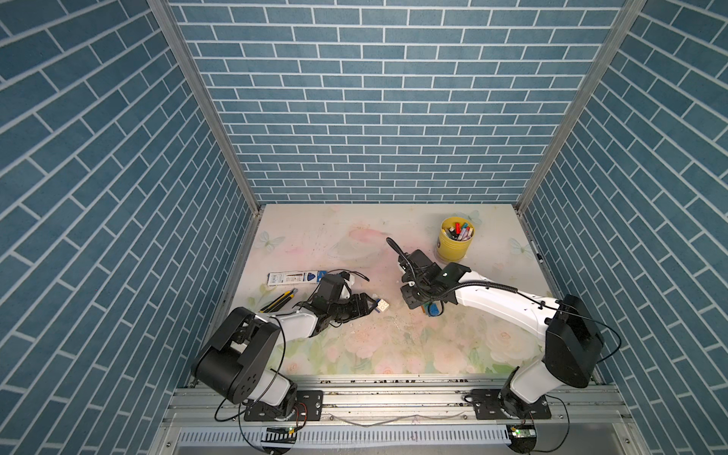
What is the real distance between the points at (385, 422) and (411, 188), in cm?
83.9
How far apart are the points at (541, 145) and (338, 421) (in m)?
1.130
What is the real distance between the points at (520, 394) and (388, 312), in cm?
42.2
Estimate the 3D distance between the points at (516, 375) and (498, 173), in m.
0.772
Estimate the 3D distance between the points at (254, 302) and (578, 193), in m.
1.149
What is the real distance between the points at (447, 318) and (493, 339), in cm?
14.9
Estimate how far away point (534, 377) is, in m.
0.567
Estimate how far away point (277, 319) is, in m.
0.527
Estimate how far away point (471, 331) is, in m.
0.889
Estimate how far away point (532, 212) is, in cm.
121.2
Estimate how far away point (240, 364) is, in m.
0.444
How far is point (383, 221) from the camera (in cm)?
119.2
